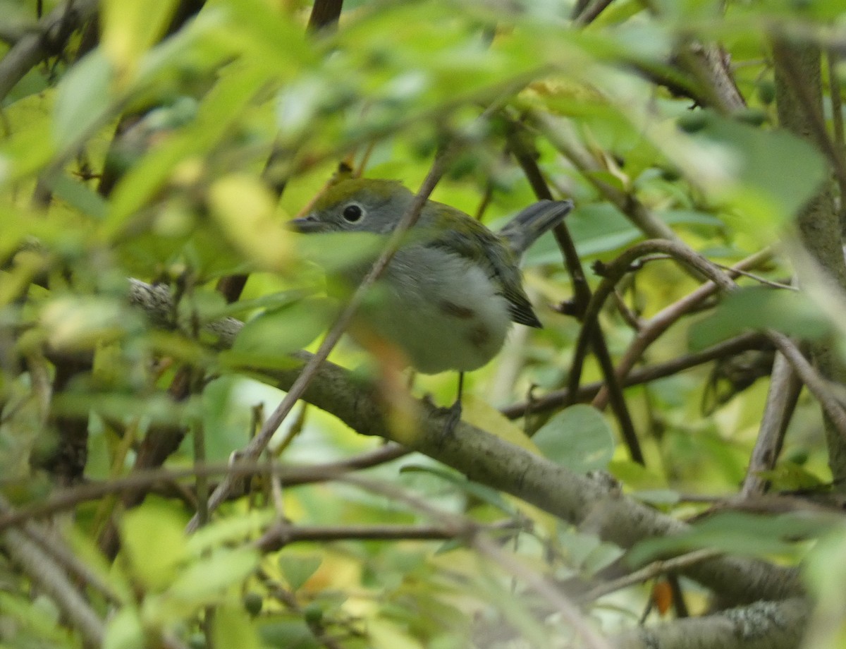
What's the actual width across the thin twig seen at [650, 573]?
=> ~0.4 cm
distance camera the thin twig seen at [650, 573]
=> ~43.3 cm
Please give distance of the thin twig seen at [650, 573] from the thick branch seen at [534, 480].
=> ~6.1 cm
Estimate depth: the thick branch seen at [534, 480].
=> ~48.1 cm
